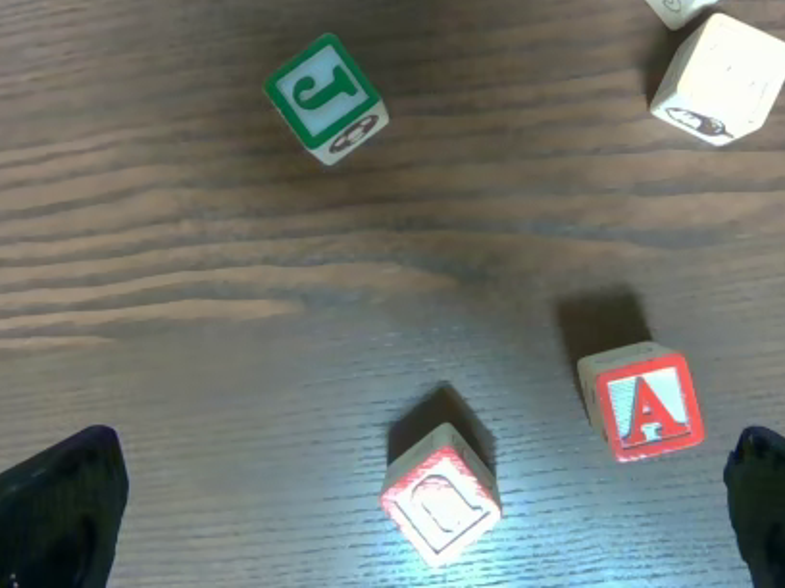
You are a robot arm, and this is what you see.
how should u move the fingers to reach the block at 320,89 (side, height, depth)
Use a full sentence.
The move that takes the tool tip to the block at 320,89, in its own frame, is 3.2 cm left, 2.7 cm up and 13.5 cm forward.
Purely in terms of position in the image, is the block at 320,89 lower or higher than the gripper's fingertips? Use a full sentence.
In the image, the block at 320,89 appears higher than the gripper's fingertips.
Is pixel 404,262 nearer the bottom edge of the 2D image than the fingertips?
No.
